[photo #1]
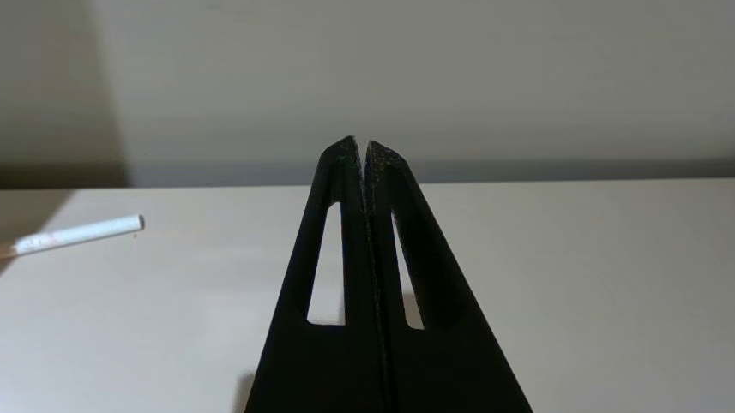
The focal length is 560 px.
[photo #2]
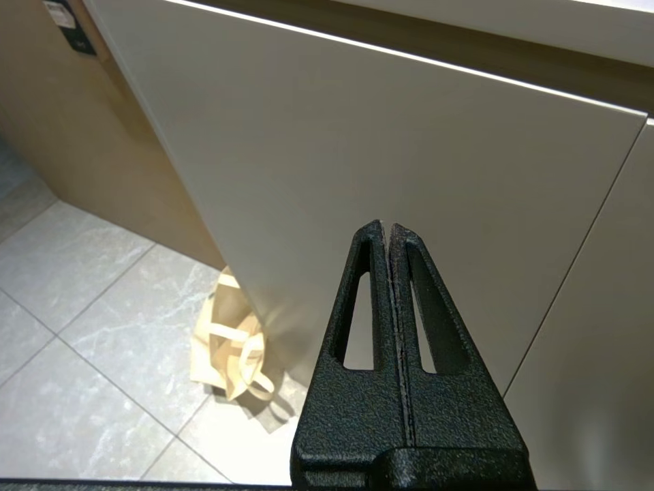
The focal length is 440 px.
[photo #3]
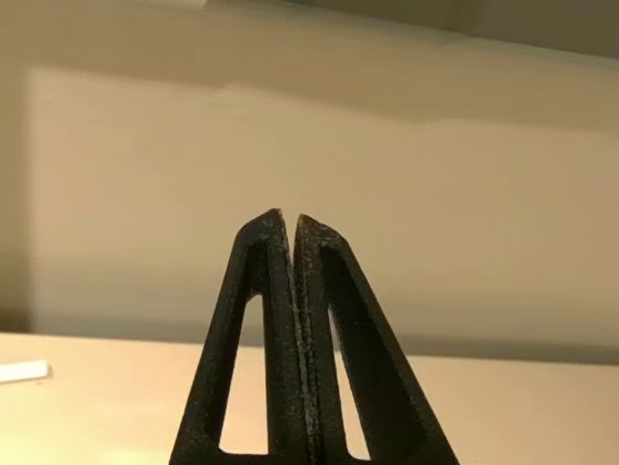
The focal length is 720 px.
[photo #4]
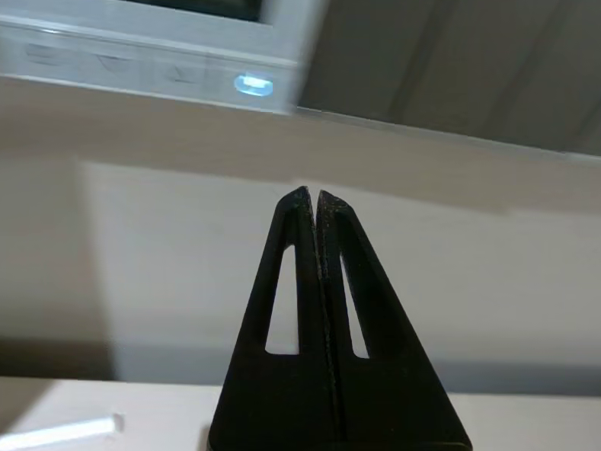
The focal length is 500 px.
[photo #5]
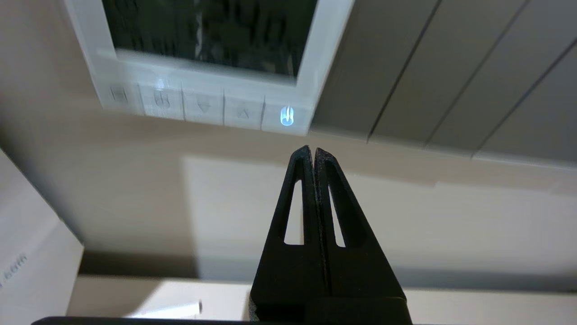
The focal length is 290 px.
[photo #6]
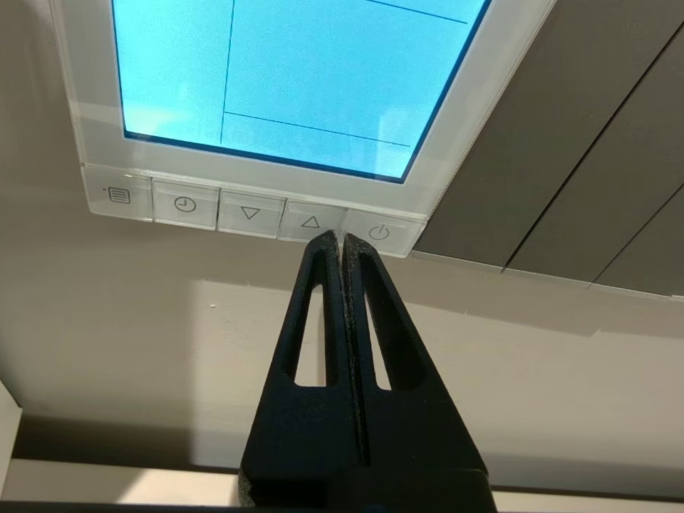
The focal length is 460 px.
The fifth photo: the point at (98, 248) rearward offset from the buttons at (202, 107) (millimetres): 135
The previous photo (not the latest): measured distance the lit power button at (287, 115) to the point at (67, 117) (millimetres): 111
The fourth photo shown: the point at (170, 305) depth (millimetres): 249
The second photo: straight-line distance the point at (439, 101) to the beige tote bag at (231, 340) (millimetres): 869
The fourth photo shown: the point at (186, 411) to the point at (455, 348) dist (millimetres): 171
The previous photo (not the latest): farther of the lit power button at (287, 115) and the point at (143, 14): lit power button at (287, 115)
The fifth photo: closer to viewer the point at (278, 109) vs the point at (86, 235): point at (278, 109)
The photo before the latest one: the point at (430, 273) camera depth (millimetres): 338
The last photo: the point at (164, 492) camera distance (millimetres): 228
